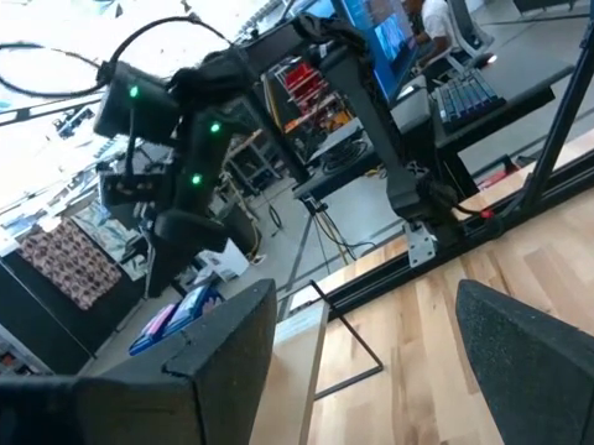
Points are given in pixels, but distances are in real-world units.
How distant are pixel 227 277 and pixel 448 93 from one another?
12.013ft

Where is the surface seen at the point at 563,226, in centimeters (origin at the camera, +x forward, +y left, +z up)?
(55.6, -39.3, -0.6)

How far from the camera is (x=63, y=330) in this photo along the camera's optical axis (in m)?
5.203

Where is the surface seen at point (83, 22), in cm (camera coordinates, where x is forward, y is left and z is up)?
(376.1, 190.8, 179.5)

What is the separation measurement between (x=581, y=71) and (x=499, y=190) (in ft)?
0.872

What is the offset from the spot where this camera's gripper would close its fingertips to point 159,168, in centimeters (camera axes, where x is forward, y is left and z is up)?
(33.0, 16.4, 7.7)

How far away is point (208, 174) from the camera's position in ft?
1.428

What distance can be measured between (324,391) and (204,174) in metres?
0.389

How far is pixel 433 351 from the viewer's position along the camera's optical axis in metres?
0.533

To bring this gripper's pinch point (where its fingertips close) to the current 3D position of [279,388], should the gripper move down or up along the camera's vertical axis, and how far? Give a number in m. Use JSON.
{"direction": "down", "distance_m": 0.161}

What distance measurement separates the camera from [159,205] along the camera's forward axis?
1.392ft

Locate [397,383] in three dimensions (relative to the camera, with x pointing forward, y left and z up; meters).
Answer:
(0.531, -0.137, -0.220)

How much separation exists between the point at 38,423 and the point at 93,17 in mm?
4582

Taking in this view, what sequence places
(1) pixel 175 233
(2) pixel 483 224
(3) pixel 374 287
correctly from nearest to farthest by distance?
(1) pixel 175 233 → (2) pixel 483 224 → (3) pixel 374 287

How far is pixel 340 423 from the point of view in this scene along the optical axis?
0.543 m

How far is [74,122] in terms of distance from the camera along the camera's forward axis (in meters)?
5.060

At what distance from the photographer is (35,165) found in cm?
507.4

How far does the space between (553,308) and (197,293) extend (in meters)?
0.426

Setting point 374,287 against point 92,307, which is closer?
point 374,287

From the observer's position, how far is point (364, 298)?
744 millimetres

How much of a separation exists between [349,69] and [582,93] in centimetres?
33.7

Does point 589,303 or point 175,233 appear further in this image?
point 589,303

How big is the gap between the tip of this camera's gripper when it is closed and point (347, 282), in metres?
0.763

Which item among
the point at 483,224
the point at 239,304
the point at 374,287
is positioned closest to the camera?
the point at 239,304

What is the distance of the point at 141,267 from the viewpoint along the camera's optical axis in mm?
6134

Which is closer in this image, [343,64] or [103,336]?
[343,64]

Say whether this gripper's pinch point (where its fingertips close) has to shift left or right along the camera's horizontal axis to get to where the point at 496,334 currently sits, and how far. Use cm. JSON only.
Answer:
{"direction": "right", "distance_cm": 2.3}
